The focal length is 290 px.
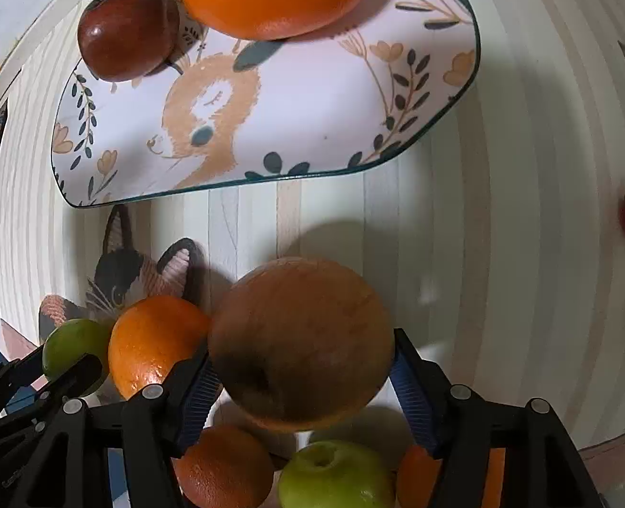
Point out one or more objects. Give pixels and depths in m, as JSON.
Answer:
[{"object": "orange", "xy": [223, 470], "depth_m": 0.109}, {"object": "brownish-red apple", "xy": [301, 339], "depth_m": 0.072}]

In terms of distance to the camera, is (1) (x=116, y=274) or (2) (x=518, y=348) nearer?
(2) (x=518, y=348)

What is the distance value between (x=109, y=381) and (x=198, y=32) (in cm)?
26.5

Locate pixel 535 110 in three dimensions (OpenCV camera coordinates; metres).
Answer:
(0.110, -0.070, 0.101)

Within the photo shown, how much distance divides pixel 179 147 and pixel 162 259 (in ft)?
0.21

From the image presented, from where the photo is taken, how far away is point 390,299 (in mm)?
126

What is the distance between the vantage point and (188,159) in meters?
0.13

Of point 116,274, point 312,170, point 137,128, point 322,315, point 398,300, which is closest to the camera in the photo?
point 322,315

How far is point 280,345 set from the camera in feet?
0.24

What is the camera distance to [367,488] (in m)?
0.09

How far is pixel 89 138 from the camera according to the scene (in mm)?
160

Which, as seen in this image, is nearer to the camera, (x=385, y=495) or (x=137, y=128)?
(x=385, y=495)

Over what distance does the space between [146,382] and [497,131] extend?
192 millimetres

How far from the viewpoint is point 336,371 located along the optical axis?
0.07m

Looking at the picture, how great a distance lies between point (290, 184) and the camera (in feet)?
0.44

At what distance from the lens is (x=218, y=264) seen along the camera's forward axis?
0.15 m

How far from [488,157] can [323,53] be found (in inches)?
3.55

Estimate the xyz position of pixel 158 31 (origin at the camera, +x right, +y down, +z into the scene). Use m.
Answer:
(-0.082, -0.122, 0.110)
